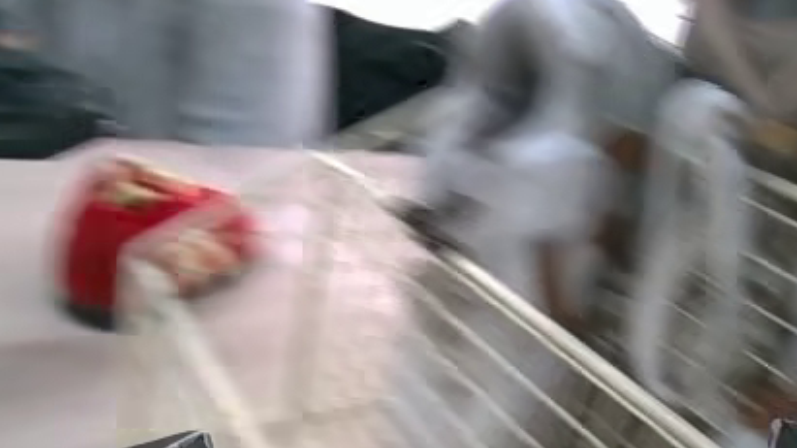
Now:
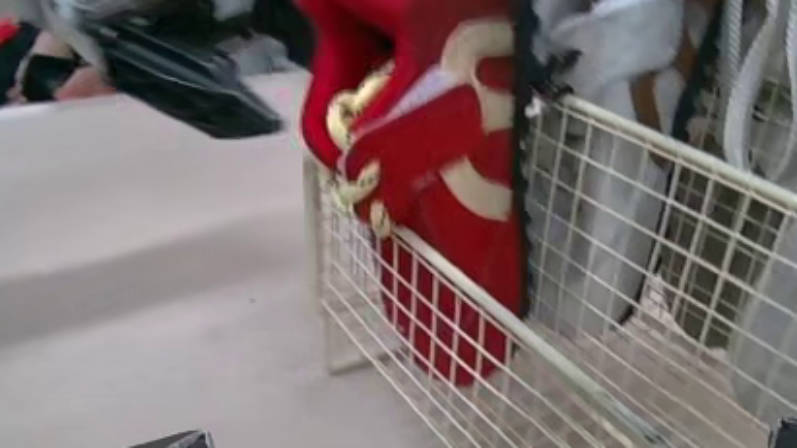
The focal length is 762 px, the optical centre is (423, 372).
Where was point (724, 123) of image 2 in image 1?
[637, 315]
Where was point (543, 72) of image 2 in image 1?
[429, 217]
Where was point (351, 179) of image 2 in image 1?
moved
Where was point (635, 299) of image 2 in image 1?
out of view
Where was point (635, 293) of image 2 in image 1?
out of view
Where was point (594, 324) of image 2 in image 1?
out of view
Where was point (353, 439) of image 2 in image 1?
out of view
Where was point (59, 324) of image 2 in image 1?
out of view
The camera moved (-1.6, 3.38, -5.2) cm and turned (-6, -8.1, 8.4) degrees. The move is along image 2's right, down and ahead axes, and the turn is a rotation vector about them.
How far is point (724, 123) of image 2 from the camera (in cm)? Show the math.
Same point in image 1: (637, 315)
Lens distortion: small
Without the rotation = (637, 315) rotated by (6, 8.1, -8.4) degrees = (745, 188)
Shift in y = 188 - 123 = 65 px
Pixels from centre = 188 - 372 = -184 px
Depth = (focal length × move down - pixels from centre × move ahead) / shift = (762 × 3.38 - (-184) × (-5.2)) / 65 = (2575.56 - 956.8) / 65 = 1618.76 / 65 = 24.9 cm
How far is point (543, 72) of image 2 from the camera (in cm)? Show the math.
Same point in image 1: (429, 217)
Lens distortion: small
Without the rotation = (429, 217) rotated by (6, 8.1, -8.4) degrees = (509, 123)
Shift in y = 123 - 72 = 51 px
Pixels from centre = 123 - 372 = -249 px
Depth = (focal length × move down - pixels from centre × move ahead) / shift = (762 × 3.38 - (-249) × (-5.2)) / 51 = (2575.56 - 1294.8) / 51 = 1280.76 / 51 = 25.1 cm
